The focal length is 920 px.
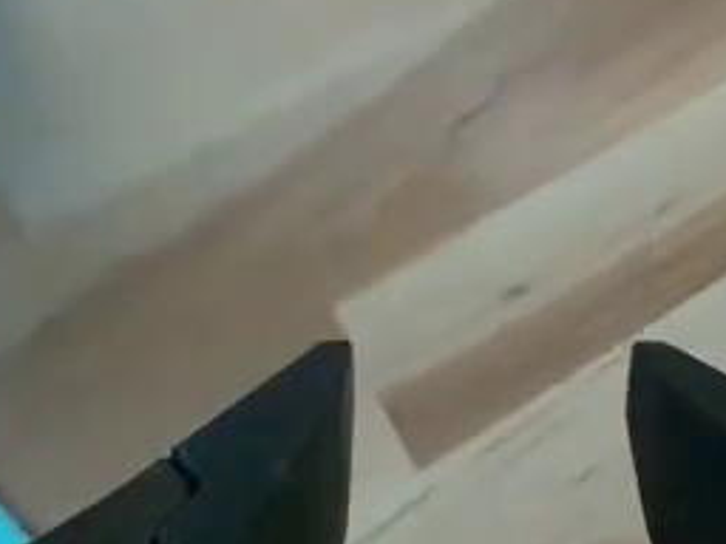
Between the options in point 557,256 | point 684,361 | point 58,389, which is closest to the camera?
point 684,361

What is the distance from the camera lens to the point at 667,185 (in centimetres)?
22.4

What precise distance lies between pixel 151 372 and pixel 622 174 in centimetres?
11.9

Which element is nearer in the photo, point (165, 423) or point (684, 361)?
point (684, 361)

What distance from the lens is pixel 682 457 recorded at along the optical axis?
88 mm

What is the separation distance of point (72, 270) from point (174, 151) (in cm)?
3.2

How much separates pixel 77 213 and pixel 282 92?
50mm

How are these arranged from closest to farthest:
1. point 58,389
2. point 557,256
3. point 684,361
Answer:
point 684,361 < point 58,389 < point 557,256

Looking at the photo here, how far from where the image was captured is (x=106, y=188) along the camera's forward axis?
193mm

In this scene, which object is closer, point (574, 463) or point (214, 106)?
point (214, 106)

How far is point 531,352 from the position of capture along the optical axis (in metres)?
0.219

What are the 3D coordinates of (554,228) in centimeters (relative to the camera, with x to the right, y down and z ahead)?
(4.6, -1.1, 21.8)

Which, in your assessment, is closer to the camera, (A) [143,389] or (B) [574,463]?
(A) [143,389]

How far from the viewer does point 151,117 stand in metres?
0.194

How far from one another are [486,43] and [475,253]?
49 millimetres

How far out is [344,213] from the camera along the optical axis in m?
0.206

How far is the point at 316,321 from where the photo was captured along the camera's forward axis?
0.206 meters

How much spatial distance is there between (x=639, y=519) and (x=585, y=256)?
0.069 meters

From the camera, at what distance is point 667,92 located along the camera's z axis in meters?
0.222

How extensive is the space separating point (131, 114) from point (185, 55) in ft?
0.055

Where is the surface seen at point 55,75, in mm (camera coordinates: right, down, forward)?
(-62, -40, 190)

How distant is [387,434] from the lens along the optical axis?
8.35 inches

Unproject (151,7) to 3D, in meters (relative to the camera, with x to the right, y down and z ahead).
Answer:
(-0.044, -0.056, 0.193)
